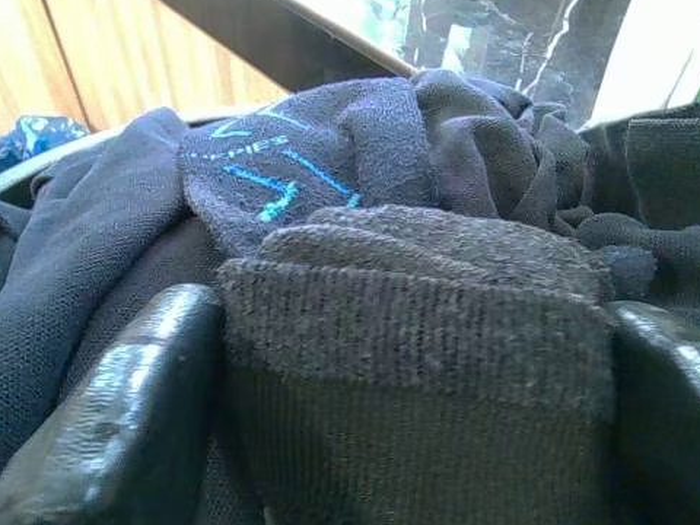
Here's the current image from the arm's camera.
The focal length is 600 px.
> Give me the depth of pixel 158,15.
Its depth is about 77.6 cm.
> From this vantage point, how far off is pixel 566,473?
Its depth is about 7.8 cm.
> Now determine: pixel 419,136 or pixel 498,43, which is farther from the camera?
I'd go with pixel 498,43.
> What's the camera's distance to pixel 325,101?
17.0 cm, roughly.
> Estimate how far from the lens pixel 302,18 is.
The depth is 51.6 cm.
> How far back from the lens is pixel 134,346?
Roughly 7.4 cm from the viewpoint.
